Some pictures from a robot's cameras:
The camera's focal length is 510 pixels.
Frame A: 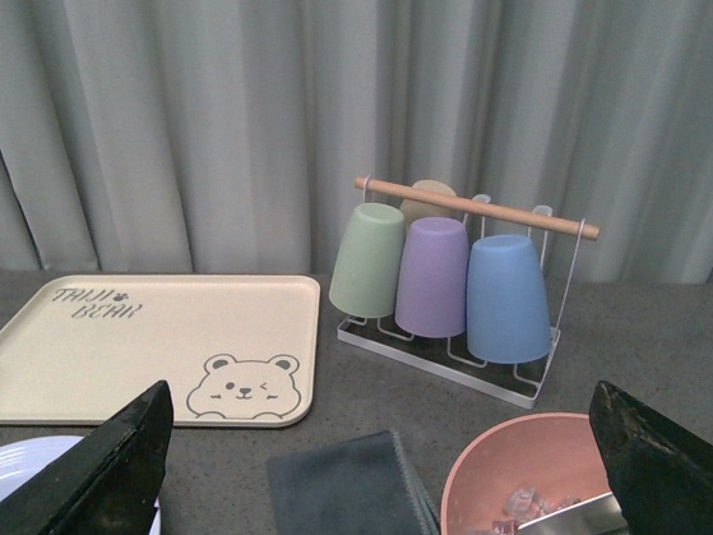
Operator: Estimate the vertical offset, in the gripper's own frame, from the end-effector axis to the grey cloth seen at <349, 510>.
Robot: 11.3in down
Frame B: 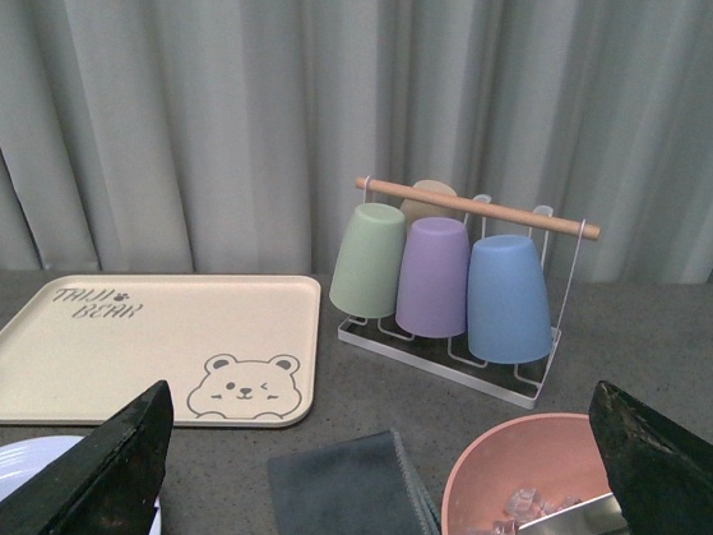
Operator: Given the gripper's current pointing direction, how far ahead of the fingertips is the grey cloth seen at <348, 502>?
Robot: 7.3in
